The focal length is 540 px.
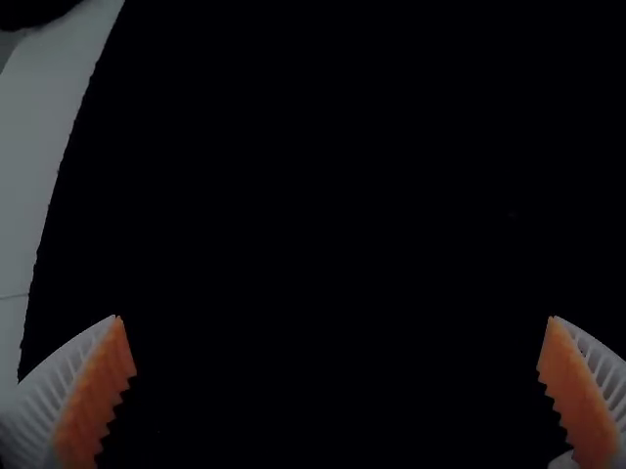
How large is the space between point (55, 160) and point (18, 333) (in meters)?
0.162

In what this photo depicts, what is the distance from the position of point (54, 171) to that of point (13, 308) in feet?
0.418

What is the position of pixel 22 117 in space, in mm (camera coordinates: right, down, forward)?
(-335, -133, 453)

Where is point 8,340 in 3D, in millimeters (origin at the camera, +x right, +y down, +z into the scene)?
(-242, 70, 312)

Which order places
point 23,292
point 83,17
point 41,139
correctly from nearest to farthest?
point 23,292
point 41,139
point 83,17

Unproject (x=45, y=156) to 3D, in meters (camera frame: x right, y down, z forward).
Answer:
(-0.264, -0.078, 0.406)

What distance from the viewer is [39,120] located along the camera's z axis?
0.441 metres

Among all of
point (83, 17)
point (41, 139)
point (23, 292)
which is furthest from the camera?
point (83, 17)

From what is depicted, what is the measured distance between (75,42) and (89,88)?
13.8cm

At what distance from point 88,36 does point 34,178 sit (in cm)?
22.0

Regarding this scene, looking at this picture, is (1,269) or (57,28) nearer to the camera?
(1,269)

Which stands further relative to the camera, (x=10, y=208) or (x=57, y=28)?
(x=57, y=28)

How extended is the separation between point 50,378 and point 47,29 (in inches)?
25.85

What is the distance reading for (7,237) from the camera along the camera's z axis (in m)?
0.369

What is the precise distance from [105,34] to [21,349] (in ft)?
1.219

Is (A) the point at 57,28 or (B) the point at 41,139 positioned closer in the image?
(B) the point at 41,139

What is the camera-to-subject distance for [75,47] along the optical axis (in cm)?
50.7

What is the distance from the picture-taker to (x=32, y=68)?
50.8cm

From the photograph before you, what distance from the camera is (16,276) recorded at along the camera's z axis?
1.126 feet

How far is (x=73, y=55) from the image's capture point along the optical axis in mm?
498

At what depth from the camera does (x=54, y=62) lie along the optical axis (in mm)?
501

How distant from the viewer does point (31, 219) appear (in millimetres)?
369

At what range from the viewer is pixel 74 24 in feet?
1.786
